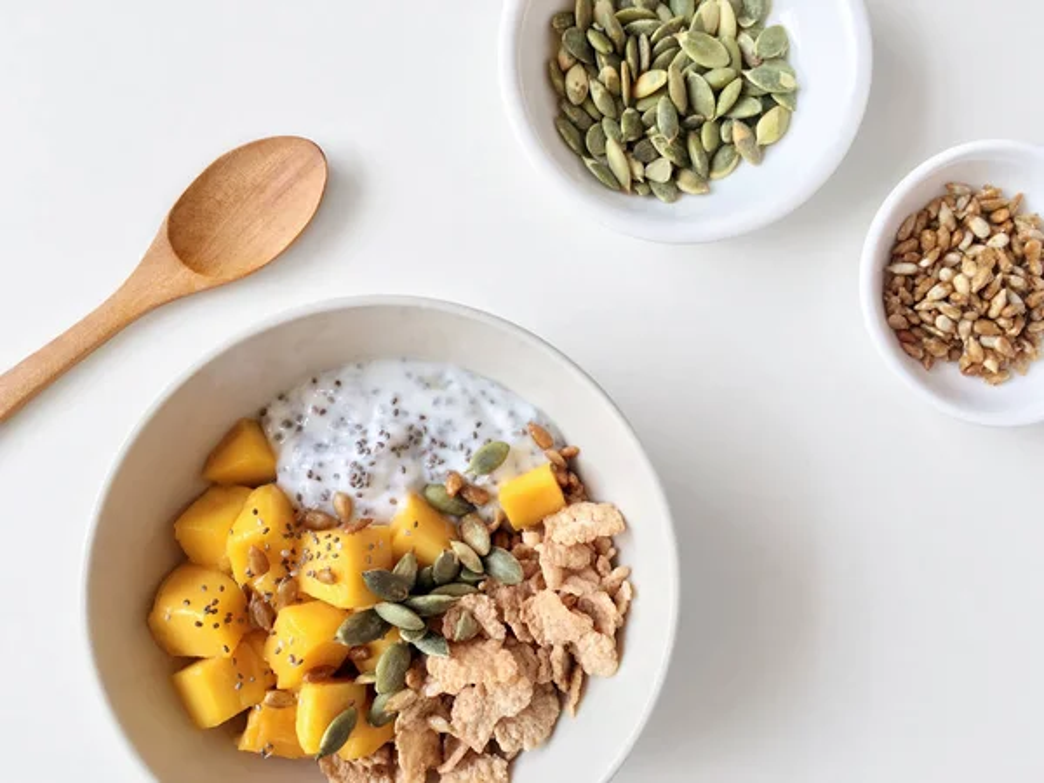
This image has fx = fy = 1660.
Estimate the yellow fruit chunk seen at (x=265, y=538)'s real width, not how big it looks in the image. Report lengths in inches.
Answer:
0.7 in.
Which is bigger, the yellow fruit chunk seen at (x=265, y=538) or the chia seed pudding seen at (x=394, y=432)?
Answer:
The chia seed pudding.
